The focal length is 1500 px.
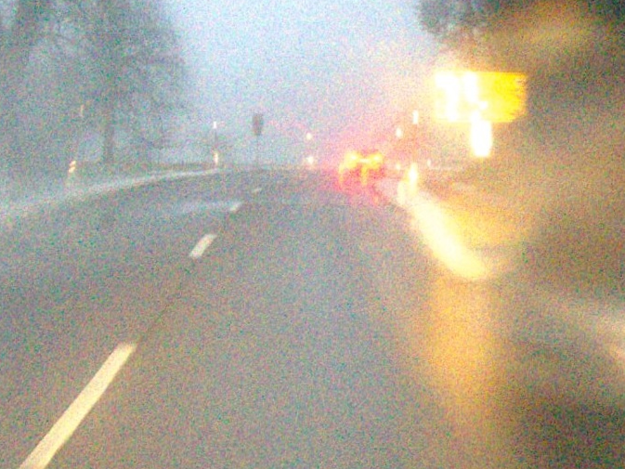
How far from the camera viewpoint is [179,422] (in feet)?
26.8

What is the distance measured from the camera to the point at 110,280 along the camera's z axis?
15.6 m

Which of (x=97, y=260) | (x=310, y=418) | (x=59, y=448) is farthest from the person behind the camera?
(x=97, y=260)

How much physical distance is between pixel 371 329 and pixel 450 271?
43093 mm

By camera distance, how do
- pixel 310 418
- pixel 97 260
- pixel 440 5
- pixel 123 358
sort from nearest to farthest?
1. pixel 310 418
2. pixel 123 358
3. pixel 97 260
4. pixel 440 5

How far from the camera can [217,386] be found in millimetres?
9261

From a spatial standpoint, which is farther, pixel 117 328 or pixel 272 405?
pixel 117 328

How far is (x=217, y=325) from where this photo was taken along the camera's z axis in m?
12.2

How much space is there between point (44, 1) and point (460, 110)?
1531cm

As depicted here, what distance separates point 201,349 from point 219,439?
319 centimetres

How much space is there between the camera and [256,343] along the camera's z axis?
11110 millimetres

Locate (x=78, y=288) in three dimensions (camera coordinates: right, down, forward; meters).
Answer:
(-2.38, 0.51, 15.43)

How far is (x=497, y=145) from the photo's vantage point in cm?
5456

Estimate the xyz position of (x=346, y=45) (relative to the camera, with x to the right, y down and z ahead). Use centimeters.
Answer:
(126, -657, 5447)

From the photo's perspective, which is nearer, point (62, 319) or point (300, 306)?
point (62, 319)

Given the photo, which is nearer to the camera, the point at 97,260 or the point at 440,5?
the point at 97,260

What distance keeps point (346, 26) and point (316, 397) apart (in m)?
46.2

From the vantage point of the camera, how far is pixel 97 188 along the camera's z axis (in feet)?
126

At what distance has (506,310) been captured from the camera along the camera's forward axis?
179ft

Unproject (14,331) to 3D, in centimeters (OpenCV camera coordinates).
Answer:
(-232, 71, 1184)

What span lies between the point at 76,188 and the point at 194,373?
96.9 ft

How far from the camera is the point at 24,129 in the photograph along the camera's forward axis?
54591 millimetres

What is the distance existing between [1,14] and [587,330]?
37640 millimetres
